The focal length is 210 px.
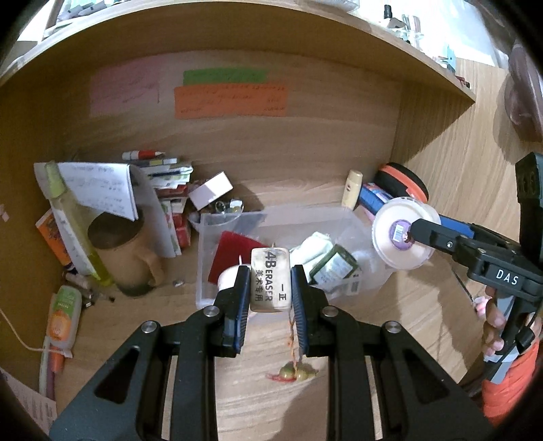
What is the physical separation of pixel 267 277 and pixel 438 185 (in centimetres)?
46.0

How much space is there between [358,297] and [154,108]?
44.7cm

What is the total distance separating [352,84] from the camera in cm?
35.6

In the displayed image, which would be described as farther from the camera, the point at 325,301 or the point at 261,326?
the point at 261,326

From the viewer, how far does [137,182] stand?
0.721 feet

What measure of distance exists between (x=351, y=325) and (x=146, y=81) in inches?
16.09

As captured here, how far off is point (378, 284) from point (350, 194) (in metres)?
0.255

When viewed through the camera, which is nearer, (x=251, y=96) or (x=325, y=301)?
(x=325, y=301)

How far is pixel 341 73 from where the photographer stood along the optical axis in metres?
0.337

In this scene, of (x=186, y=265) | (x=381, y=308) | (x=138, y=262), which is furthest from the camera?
(x=186, y=265)

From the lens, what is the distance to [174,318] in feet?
0.777

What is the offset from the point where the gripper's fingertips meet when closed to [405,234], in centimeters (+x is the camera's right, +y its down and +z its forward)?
(11.5, -2.2, 2.2)

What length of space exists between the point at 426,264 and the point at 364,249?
205mm

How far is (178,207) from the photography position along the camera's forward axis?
0.295 metres

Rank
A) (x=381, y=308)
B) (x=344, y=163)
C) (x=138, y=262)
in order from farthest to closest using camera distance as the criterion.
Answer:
(x=344, y=163)
(x=381, y=308)
(x=138, y=262)

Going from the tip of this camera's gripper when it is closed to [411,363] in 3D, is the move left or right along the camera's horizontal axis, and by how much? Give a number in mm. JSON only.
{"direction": "right", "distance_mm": 47}

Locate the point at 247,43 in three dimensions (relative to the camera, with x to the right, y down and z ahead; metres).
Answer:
(-0.037, -0.275, 0.238)

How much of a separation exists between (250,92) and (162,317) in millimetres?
387

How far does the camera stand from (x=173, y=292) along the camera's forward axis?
272 millimetres

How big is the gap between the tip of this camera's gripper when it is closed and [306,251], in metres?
0.153

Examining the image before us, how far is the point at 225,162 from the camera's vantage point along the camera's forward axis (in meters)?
0.385

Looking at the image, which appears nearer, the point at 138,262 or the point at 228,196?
the point at 138,262

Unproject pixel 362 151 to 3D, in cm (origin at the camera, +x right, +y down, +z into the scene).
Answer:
(22.1, -16.7, 45.9)

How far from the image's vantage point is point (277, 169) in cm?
42.7

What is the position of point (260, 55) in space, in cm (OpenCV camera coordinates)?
(-2.0, -29.0, 28.3)

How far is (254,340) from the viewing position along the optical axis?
228 mm

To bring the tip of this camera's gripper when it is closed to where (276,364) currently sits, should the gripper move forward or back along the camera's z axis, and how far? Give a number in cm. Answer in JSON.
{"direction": "forward", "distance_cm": 7.1}
